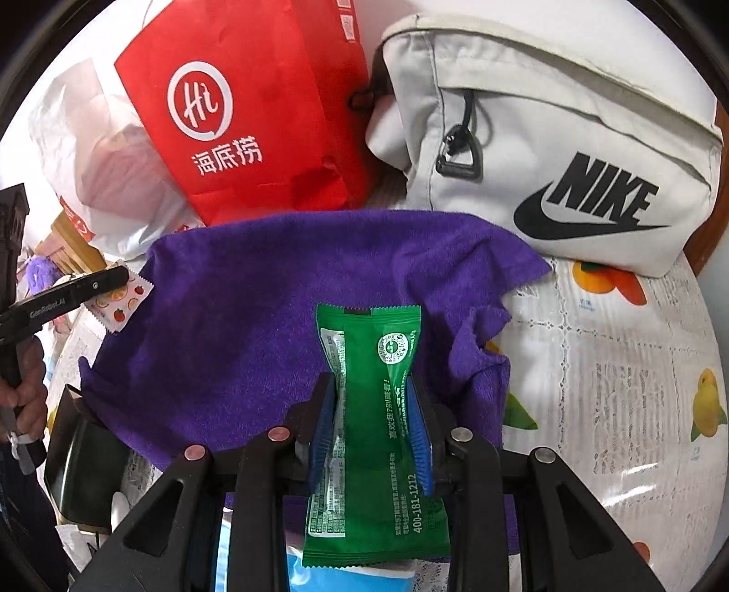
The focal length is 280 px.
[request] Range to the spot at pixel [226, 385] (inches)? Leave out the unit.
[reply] 7.0
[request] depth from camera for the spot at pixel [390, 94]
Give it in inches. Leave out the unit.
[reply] 7.7
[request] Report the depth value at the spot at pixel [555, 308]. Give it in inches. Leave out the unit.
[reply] 6.8
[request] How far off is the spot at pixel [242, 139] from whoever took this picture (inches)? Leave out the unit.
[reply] 7.6
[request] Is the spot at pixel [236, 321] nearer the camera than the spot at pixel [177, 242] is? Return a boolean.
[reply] true
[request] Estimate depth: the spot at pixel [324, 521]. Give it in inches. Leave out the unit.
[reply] 3.0
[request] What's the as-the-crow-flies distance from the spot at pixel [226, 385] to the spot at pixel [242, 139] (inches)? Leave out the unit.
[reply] 8.0
